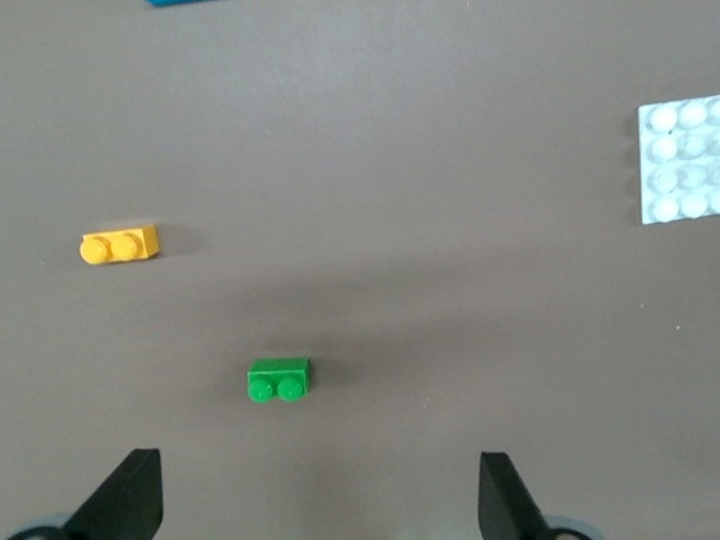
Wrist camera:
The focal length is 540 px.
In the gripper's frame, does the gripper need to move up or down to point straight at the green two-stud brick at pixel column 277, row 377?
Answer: down
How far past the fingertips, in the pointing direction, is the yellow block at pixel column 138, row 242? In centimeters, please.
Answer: 38.8 cm
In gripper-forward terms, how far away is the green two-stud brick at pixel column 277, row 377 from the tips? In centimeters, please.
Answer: 40.5 cm
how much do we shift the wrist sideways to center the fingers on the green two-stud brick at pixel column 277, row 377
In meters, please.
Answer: 0.076 m to the left
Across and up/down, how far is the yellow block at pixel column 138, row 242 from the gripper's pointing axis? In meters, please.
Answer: 0.213 m to the left, 0.045 m up
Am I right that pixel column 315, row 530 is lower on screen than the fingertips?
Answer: yes
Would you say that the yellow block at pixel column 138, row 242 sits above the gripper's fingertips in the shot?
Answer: yes
